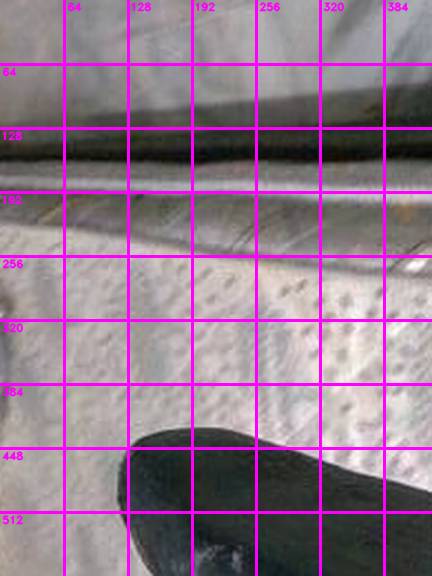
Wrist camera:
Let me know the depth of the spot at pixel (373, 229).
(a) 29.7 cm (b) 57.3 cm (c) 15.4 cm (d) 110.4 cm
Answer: b
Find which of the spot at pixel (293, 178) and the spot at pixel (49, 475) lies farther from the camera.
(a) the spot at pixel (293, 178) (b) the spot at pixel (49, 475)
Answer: b
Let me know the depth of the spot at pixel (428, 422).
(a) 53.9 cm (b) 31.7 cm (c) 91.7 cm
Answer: a
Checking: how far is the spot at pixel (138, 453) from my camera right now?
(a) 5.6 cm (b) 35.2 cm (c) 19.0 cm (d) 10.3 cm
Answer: d
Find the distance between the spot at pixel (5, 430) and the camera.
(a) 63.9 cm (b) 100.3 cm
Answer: b
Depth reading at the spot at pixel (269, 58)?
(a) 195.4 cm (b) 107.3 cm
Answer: b
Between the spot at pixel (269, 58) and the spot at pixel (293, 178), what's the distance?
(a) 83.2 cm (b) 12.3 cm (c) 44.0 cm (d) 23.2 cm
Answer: c
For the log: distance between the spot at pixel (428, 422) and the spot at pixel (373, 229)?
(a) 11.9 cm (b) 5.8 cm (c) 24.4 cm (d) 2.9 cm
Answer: a
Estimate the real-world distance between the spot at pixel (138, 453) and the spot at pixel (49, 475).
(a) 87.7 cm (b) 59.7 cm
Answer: a
